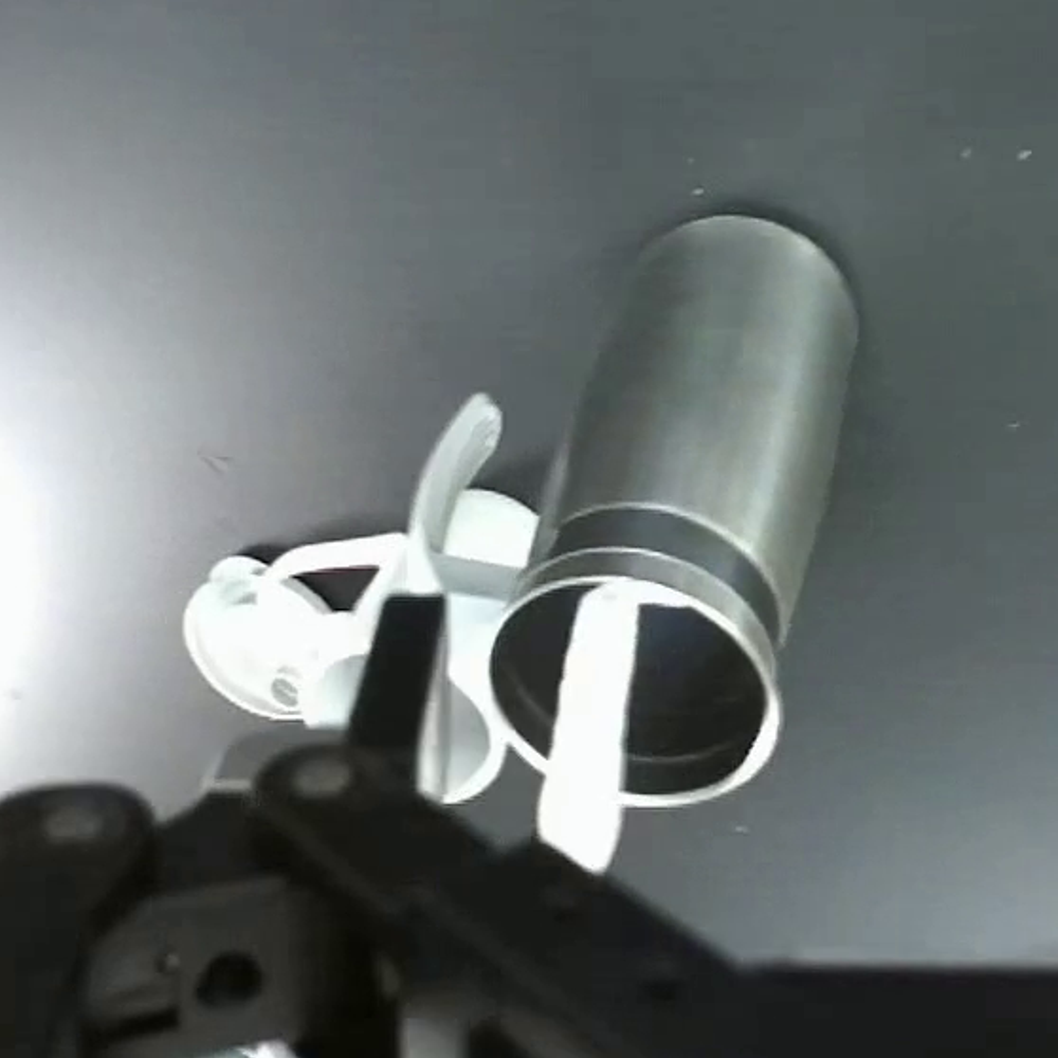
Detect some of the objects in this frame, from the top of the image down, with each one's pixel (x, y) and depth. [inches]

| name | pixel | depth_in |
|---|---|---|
| stainless steel cup | [694, 463] | 16.3 |
| white plastic lid | [256, 636] | 28.6 |
| white stick | [579, 804] | 13.0 |

